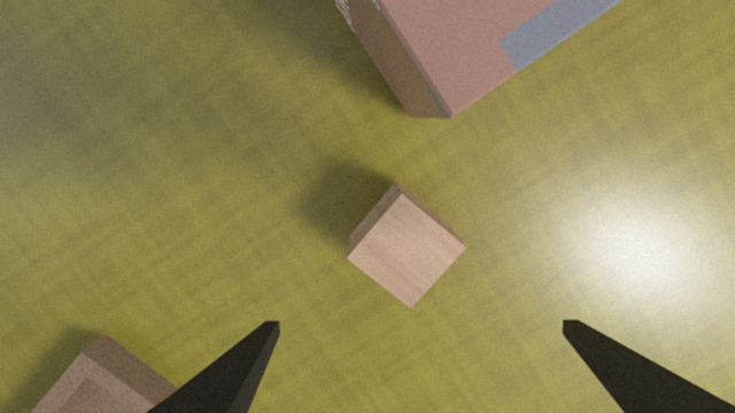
Distance from the surface at [234, 137] to the block at [403, 244]?
1. 14.7 centimetres
2. 8.0 centimetres
2
Distance of the block at [403, 244] from the lens?
1. 8.0 centimetres
2. 4.3 centimetres
3. 27.3 centimetres
4. 14.7 centimetres
4
Give me the depth of the surface at [199, 83].
1. 6.1 centimetres
2. 16.5 centimetres
3. 10.1 centimetres
2
Tell me if the surface at [118, 345] is nearer to the camera than 40 centimetres.
1. No
2. Yes
2
Camera-to-surface at [234, 137] range?
1. 36.7 centimetres
2. 172.7 centimetres
3. 16.9 centimetres
4. 79.6 centimetres
3
